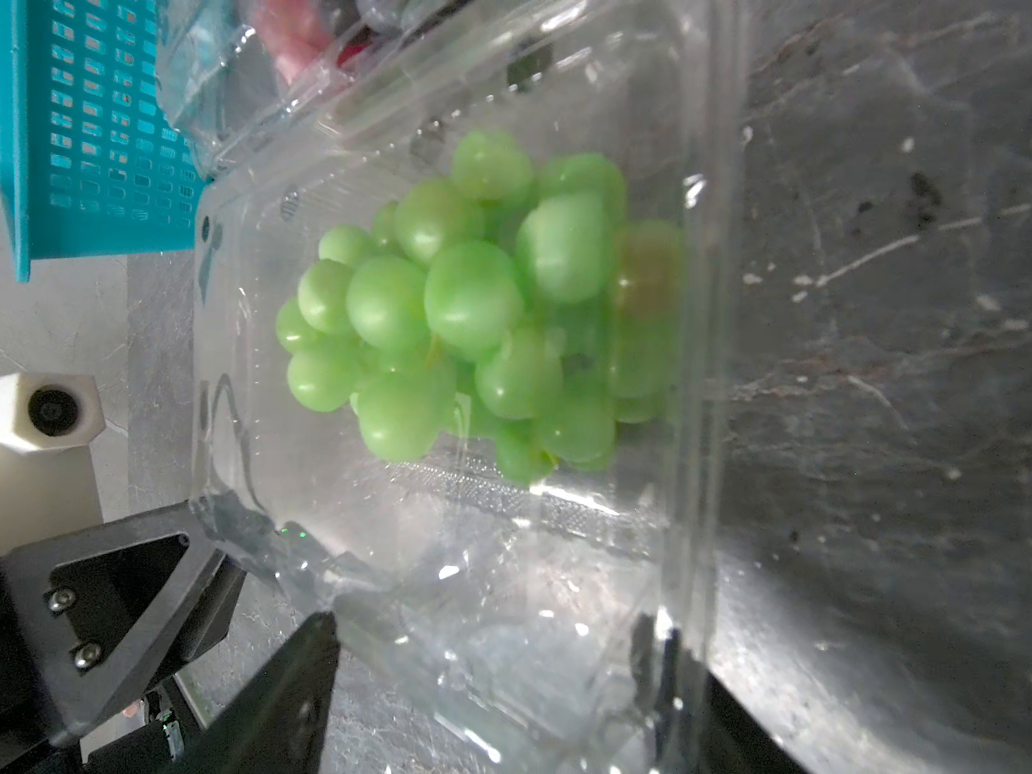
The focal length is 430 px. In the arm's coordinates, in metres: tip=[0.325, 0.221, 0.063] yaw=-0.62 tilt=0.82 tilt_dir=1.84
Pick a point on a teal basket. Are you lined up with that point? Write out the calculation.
Teal basket: at (99, 181)
Spot straight below the gripper: (585, 575)
Offset right in the image ≈ -0.299 m
Offset up in the image ≈ 0.172 m
Image right, in the arm's axes = (cos(yaw), sin(yaw)) = (cos(-0.62), sin(-0.62)) = (0.814, -0.581)
Image up, in the arm's axes = (-sin(yaw), cos(yaw)) = (0.581, 0.814)
Move = offset right × image right + offset up × image up = -0.299 × (0.814, -0.581) + 0.172 × (0.581, 0.814) = (-0.143, 0.314) m
Target = tip + move = (0.325, 0.221) + (-0.143, 0.314) = (0.182, 0.535) m
Length of the move = √((-0.143)² + 0.314²) = 0.345 m
Lined up (within 0.02 m)? 0.345 ≥ 0.02, so no
